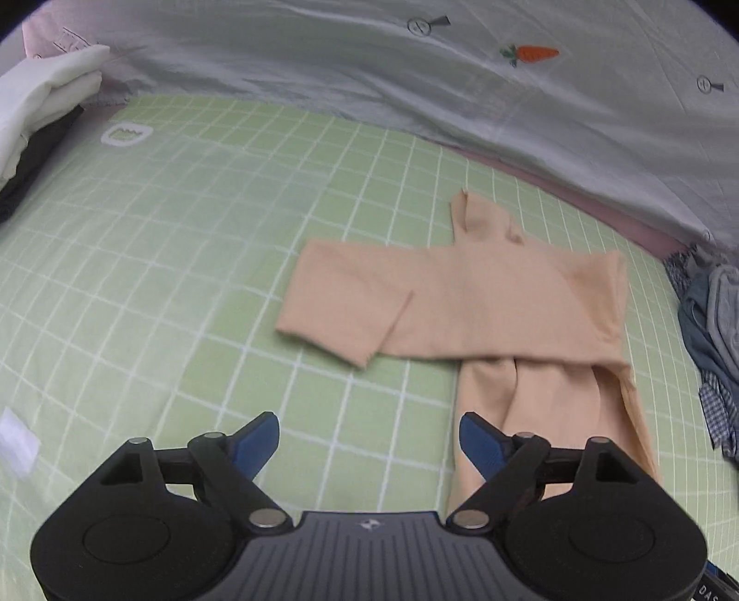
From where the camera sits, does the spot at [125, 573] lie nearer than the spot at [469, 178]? yes
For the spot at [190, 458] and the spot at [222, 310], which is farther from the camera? The spot at [222, 310] is the more distant one.
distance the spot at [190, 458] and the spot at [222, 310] Close to 16.9 cm.
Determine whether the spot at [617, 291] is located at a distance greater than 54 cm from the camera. no
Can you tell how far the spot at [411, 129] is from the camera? It's about 41.1 cm away.
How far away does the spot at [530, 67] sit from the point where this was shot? Around 30.4 cm.
